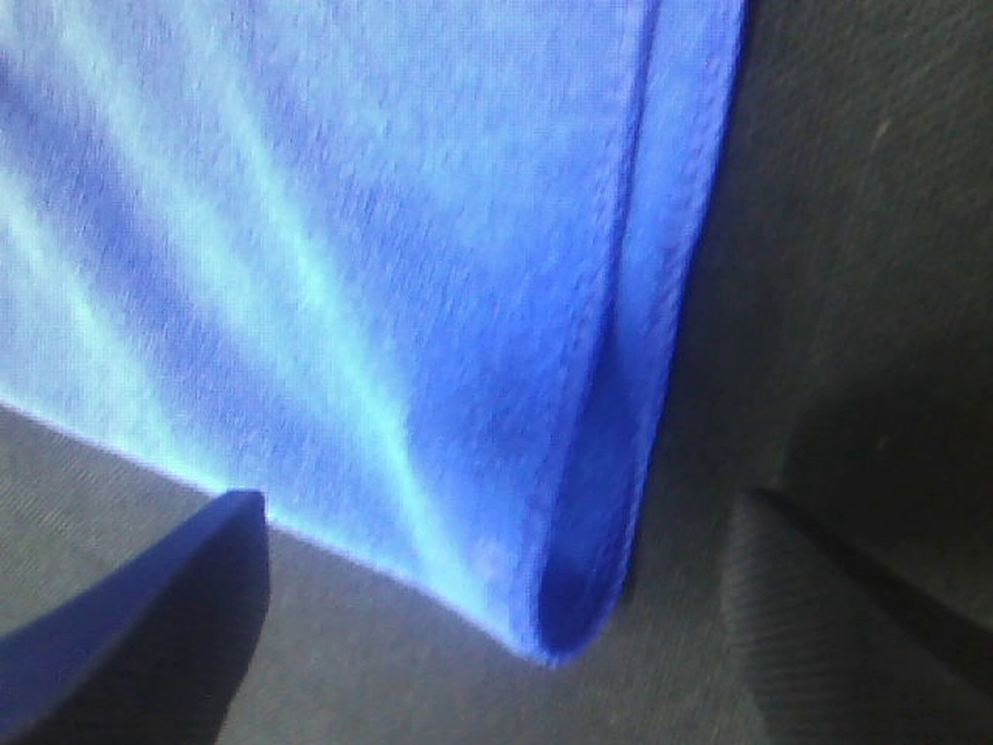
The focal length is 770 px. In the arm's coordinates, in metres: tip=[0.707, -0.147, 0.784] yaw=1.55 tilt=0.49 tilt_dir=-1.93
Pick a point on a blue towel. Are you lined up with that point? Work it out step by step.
Blue towel: pixel (346, 256)
Where the gripper would land: (563, 483)
Gap right in the picture ≈ -0.050 m
Gap up in the picture ≈ 0.040 m
Picture right, in the arm's axes = (cos(yaw), sin(yaw)) = (cos(1.55), sin(1.55)) = (0.021, 1.000)
Picture up, in the arm's axes = (-sin(yaw), cos(yaw)) = (-1.000, 0.021)
Move = gap right · picture right + gap up · picture up = -0.050 · (0.021, 1.000) + 0.040 · (-1.000, 0.021) = (-0.041, -0.049) m
Target = tip + move = (0.707, -0.147) + (-0.041, -0.049) = (0.666, -0.196) m
Distance to move = √((-0.041)² + (-0.049)²) = 0.064 m
Lined up (within 0.02 m)? 0.064 ≥ 0.02, so no
